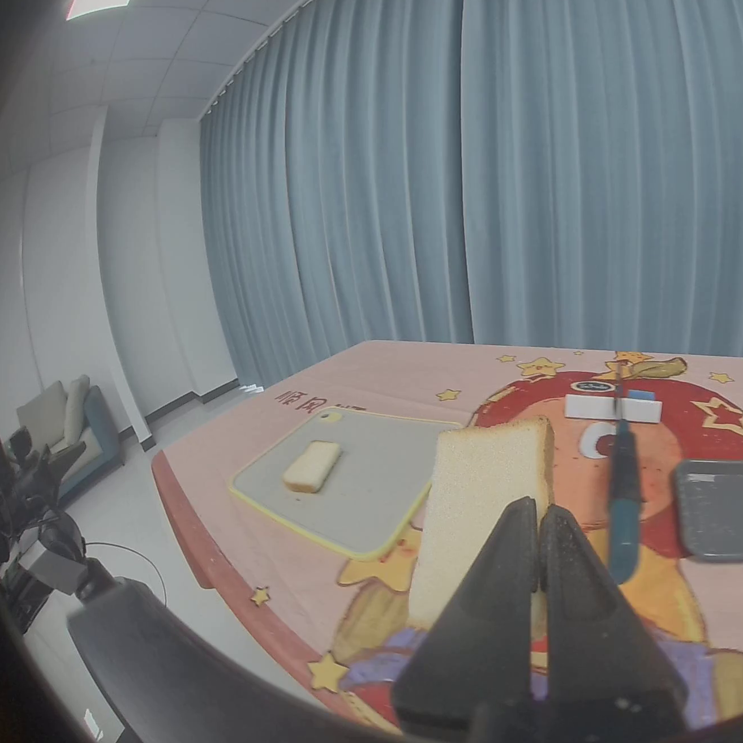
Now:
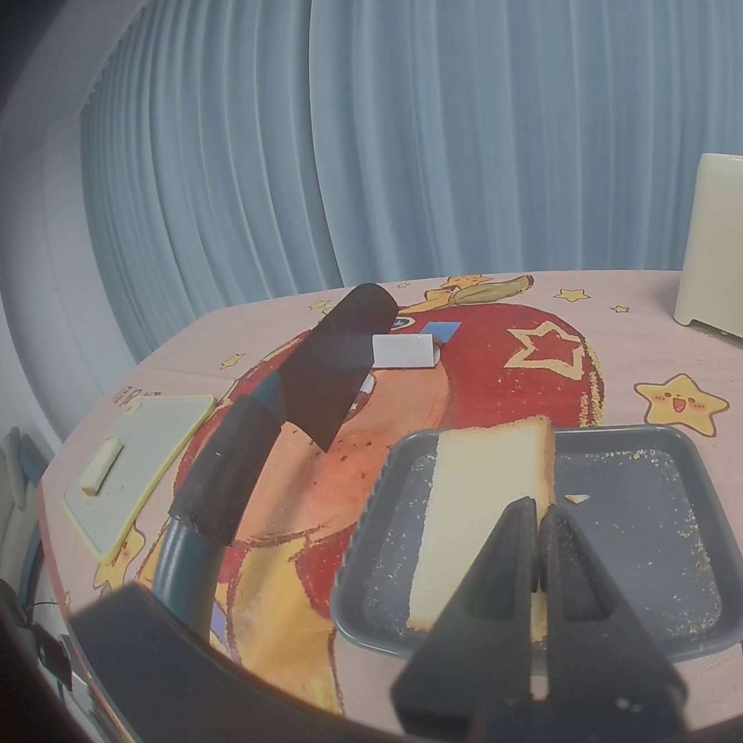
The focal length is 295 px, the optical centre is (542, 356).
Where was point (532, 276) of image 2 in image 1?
[683, 358]
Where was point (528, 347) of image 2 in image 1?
[711, 415]
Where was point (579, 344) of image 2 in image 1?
[742, 415]
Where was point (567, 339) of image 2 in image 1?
[733, 411]
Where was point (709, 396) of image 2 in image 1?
out of view
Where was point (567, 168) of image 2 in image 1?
[683, 256]
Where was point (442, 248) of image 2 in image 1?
[566, 315]
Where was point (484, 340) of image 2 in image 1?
[680, 407]
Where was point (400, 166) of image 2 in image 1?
[538, 240]
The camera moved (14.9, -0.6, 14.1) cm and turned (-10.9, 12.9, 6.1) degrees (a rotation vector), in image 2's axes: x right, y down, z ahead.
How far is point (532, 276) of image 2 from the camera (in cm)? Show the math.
In image 1: (683, 358)
Lens distortion: too large to triangulate
Estimated depth ≈ 40.9 cm
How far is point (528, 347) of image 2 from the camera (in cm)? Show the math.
In image 1: (711, 415)
Lens distortion: too large to triangulate
Estimated depth ≈ 24.6 cm
